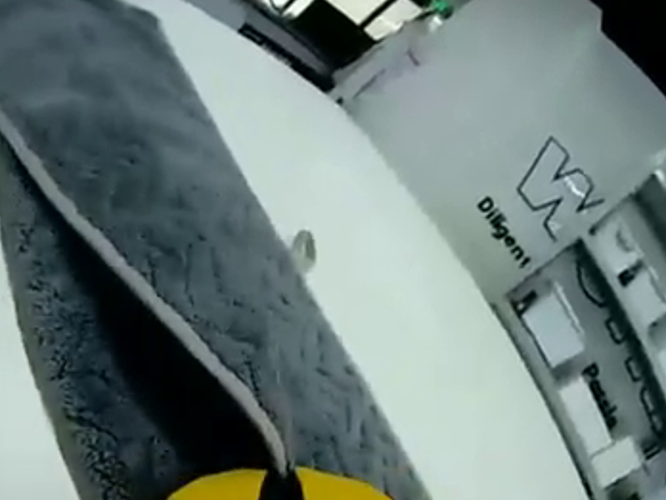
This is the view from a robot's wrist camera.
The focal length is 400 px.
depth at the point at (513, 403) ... 53.5 cm
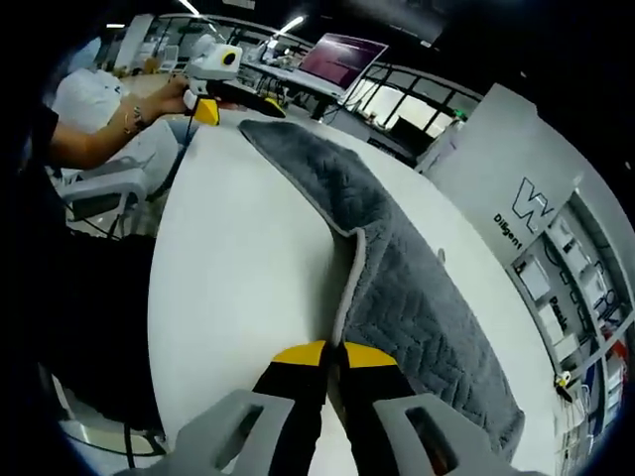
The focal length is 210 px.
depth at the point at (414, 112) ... 339.4 cm
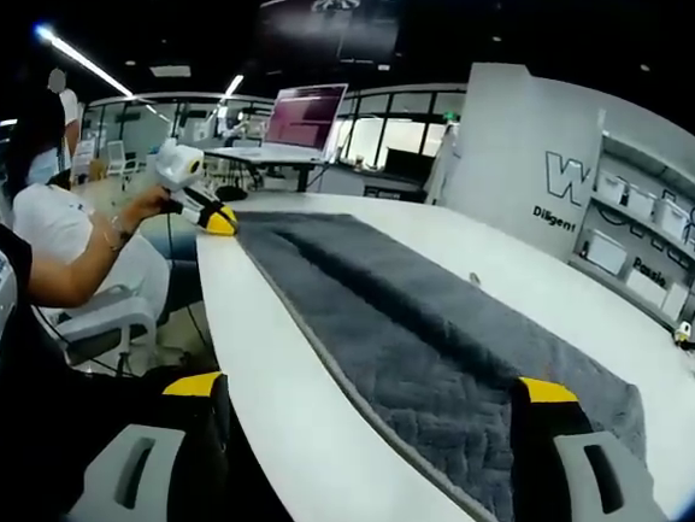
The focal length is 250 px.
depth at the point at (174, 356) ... 89.5 cm
